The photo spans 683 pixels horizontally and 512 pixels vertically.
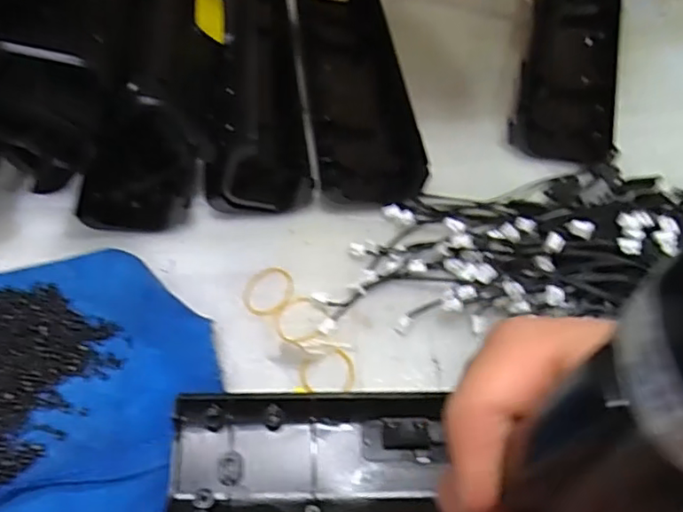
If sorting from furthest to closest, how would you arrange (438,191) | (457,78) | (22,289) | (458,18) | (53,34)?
1. (458,18)
2. (457,78)
3. (438,191)
4. (22,289)
5. (53,34)

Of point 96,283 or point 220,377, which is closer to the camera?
point 220,377

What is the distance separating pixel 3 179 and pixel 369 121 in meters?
0.257

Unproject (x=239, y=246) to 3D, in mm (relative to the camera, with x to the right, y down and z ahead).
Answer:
(-66, -6, 385)

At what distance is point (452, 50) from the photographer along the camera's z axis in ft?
1.680

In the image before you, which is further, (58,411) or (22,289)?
(22,289)

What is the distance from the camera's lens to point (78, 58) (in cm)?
29.9

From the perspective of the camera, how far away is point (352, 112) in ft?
1.450

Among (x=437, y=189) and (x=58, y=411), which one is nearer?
(x=58, y=411)

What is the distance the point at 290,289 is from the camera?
360 millimetres

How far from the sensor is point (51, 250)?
0.383 metres

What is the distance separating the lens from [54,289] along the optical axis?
0.350 m

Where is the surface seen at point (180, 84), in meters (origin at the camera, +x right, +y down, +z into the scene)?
(-0.094, -0.100, 0.350)

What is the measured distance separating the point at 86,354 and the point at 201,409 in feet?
0.258

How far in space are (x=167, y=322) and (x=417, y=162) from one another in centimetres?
17.9

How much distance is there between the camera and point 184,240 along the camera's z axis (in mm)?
385

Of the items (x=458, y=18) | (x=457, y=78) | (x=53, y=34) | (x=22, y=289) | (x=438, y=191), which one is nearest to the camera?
(x=53, y=34)

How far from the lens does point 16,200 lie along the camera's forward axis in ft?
1.314

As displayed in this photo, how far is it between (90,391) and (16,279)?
0.091 meters

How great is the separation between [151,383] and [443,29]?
1.290ft

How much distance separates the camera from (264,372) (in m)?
0.333

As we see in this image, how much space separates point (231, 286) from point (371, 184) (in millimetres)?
118

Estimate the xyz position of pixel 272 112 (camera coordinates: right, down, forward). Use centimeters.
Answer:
(-5.0, -10.3, 43.2)
